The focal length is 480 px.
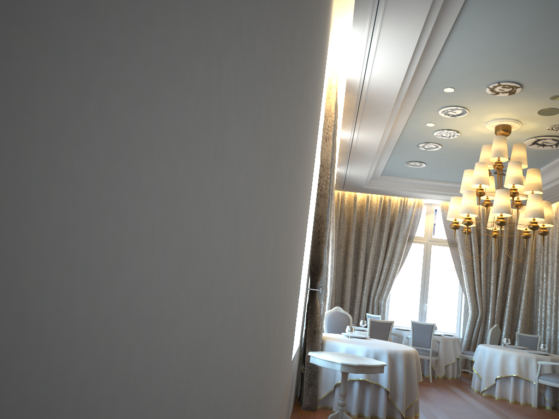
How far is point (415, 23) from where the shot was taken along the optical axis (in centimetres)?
466

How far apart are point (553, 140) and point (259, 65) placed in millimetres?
8042

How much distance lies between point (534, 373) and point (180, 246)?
901 cm

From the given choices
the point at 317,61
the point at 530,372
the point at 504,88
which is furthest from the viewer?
the point at 530,372

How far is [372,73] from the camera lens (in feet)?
19.1

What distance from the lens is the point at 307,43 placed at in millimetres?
2458

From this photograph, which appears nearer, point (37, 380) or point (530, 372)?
point (37, 380)

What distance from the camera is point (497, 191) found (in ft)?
22.0

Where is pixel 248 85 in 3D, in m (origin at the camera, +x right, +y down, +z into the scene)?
(-0.07, -0.28, 1.09)

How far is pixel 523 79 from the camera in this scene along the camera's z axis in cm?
601

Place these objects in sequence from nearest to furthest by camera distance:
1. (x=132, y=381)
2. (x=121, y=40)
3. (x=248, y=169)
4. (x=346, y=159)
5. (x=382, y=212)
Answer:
(x=121, y=40) < (x=132, y=381) < (x=248, y=169) < (x=346, y=159) < (x=382, y=212)

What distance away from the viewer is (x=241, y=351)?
1417 millimetres

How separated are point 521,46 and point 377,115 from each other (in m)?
2.20

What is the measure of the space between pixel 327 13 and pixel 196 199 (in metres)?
3.74

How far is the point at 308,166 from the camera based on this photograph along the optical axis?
3738 millimetres

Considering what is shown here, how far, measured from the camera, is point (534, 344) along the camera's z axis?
10189 mm

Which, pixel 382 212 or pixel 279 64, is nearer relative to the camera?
pixel 279 64

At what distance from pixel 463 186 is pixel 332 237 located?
3.75 m

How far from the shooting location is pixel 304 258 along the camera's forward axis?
5.91 meters

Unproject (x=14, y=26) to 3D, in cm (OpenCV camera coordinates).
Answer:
(-17, -12, 32)

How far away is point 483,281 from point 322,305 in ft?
22.9

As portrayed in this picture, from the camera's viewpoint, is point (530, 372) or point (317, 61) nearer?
point (317, 61)

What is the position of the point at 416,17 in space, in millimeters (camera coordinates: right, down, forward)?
(1287, -1811, 4557)
